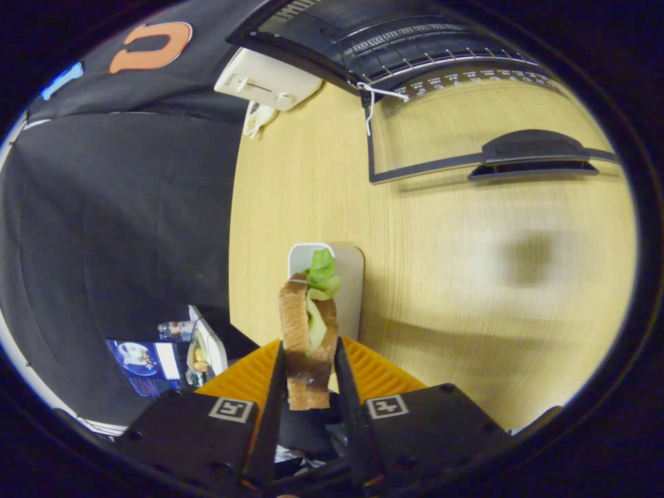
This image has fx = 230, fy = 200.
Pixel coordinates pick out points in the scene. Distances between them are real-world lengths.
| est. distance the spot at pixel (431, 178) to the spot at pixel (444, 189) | 1.6 centimeters |
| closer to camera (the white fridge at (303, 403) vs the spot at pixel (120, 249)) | no white fridge in view |
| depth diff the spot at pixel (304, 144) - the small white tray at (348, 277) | 9.9 centimeters |
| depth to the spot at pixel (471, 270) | 14.9 centimeters |
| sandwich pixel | (308, 339) |
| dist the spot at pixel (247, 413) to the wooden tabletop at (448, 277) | 16.7 centimeters |
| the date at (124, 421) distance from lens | not in frame |
